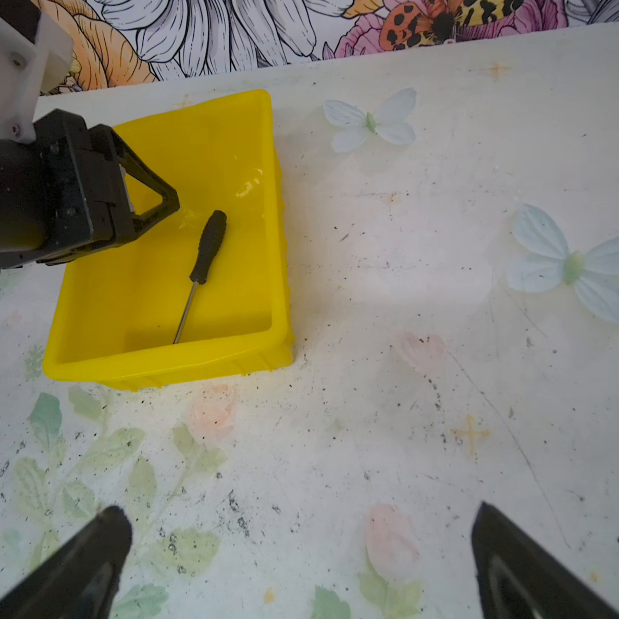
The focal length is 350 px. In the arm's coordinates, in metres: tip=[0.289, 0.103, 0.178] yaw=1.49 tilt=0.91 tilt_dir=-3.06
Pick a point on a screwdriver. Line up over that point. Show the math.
Screwdriver: at (212, 236)
Where the gripper would land: (344, 503)
Offset right in the image ≈ -0.113 m
Offset up in the image ≈ 0.219 m
Image right, in the arm's axes = (cos(yaw), sin(yaw)) = (cos(1.49), sin(1.49)) = (0.081, 0.997)
Image up, in the arm's axes = (-sin(yaw), cos(yaw)) = (-0.997, 0.081)
Move = offset right × image right + offset up × image up = -0.113 × (0.081, 0.997) + 0.219 × (-0.997, 0.081) = (-0.227, -0.095) m
Goal = tip + move = (0.289, 0.103) + (-0.227, -0.095) = (0.062, 0.008) m
Distance to move = √((-0.227)² + (-0.095)²) = 0.246 m
Lined up before the move (within 0.02 m)? 0.246 ≥ 0.02, so no
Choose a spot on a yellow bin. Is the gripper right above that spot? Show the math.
Yellow bin: at (205, 147)
Where the gripper would land: (344, 503)
Offset right in the image ≈ -0.120 m
Offset up in the image ≈ 0.310 m
Image right, in the arm's axes = (cos(yaw), sin(yaw)) = (cos(1.49), sin(1.49)) = (0.081, 0.997)
Image up, in the arm's axes = (-sin(yaw), cos(yaw)) = (-0.997, 0.081)
Move = offset right × image right + offset up × image up = -0.120 × (0.081, 0.997) + 0.310 × (-0.997, 0.081) = (-0.319, -0.095) m
Goal = tip + move = (0.289, 0.103) + (-0.319, -0.095) = (-0.030, 0.008) m
Distance to move = √((-0.319)² + (-0.095)²) = 0.333 m
Lined up (within 0.02 m)? 0.333 ≥ 0.02, so no
